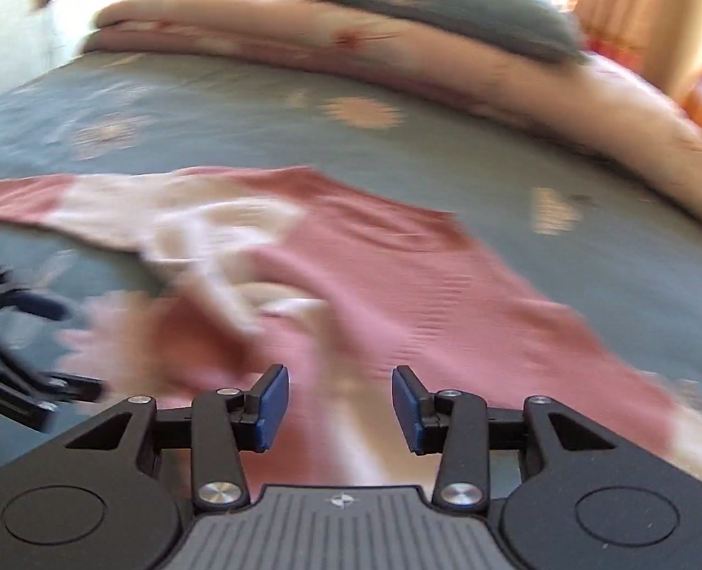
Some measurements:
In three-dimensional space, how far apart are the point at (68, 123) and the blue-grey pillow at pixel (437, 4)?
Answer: ~795 mm
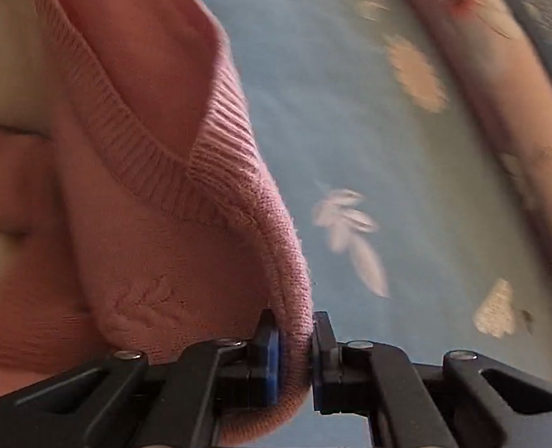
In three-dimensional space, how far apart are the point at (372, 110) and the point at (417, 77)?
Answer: ~192 mm
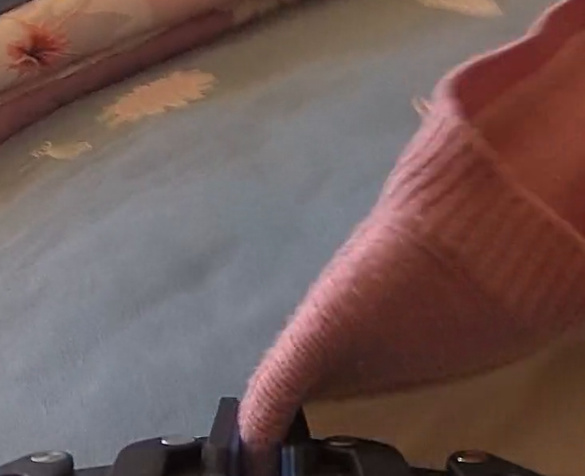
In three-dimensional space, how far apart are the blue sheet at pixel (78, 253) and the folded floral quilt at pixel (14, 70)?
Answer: ~431 mm
